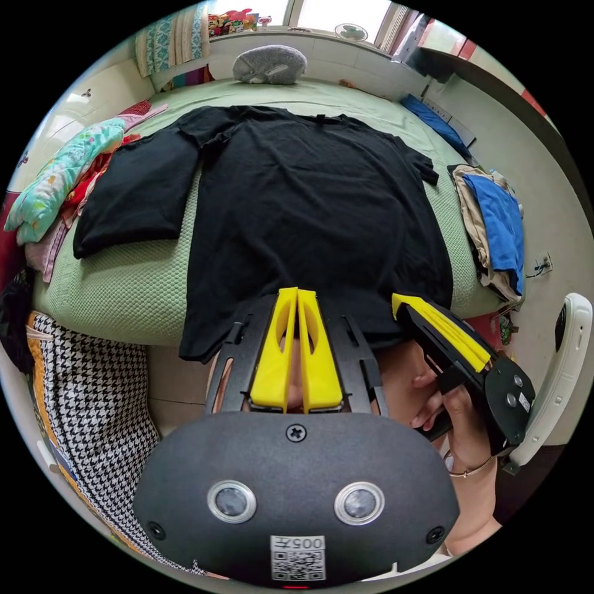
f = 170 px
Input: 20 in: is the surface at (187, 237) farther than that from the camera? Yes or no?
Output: No.
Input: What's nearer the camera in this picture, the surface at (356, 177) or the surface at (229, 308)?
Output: The surface at (229, 308).
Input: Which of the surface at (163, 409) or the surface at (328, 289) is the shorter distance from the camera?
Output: The surface at (328, 289).
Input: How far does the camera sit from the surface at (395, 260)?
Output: Approx. 10.6 in.
